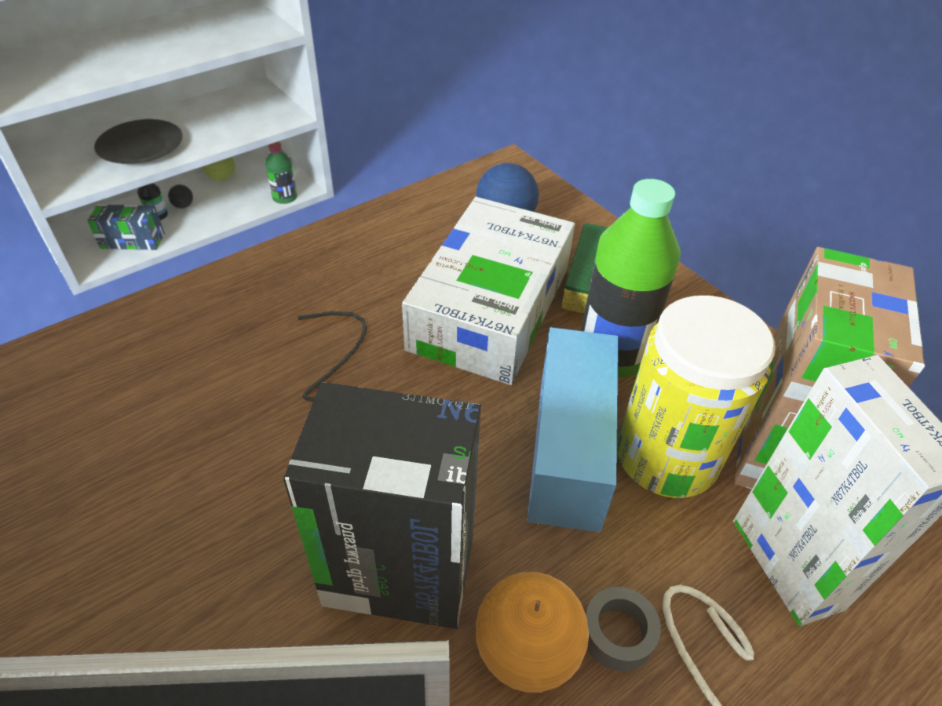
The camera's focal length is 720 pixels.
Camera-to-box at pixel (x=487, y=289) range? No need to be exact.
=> Approximately 24 inches.
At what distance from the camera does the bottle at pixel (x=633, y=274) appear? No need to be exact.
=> Roughly 22 inches.
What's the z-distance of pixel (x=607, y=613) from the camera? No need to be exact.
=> 19 inches from the camera.
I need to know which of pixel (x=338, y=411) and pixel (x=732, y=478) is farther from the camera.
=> That's pixel (x=732, y=478).
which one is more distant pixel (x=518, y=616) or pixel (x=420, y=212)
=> Pixel (x=420, y=212), it's more distant.
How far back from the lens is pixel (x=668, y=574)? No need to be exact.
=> It's about 20 inches away.
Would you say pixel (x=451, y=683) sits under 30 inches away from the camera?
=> Yes
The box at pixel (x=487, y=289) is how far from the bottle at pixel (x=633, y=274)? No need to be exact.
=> Straight line: 5 inches.
